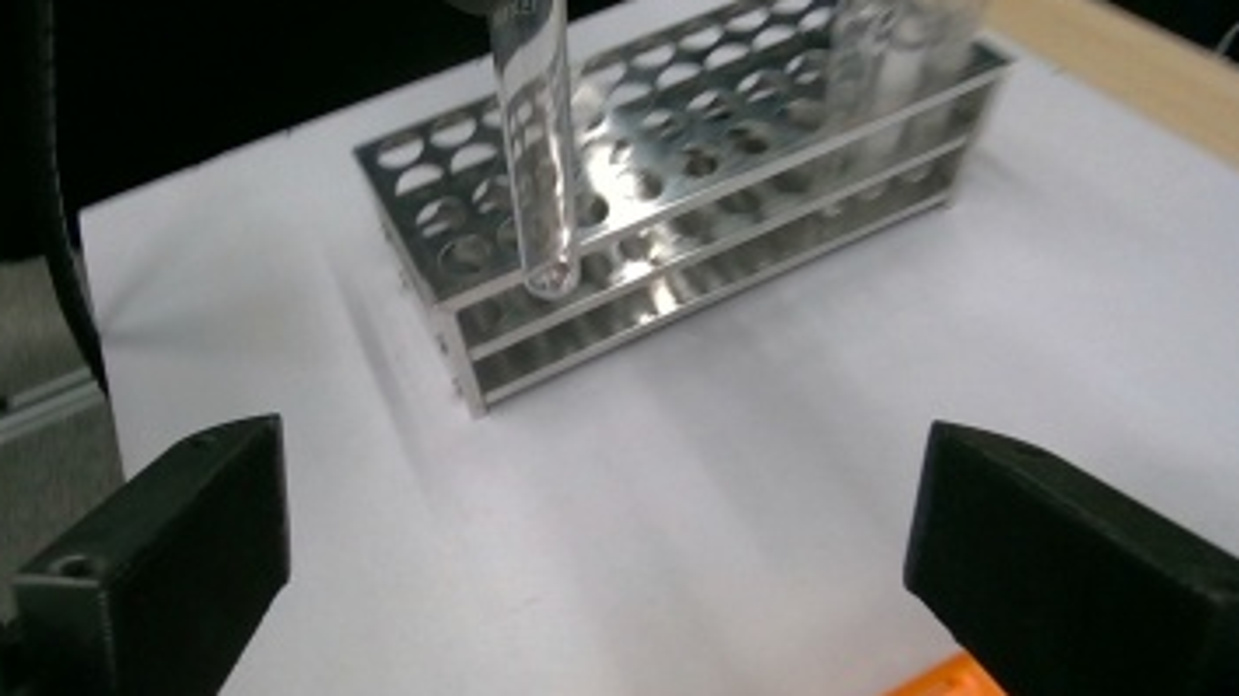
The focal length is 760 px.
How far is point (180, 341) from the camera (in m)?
0.369
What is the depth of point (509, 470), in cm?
30.3
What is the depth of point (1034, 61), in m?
0.400
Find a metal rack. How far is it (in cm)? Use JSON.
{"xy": [736, 183], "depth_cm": 27.8}
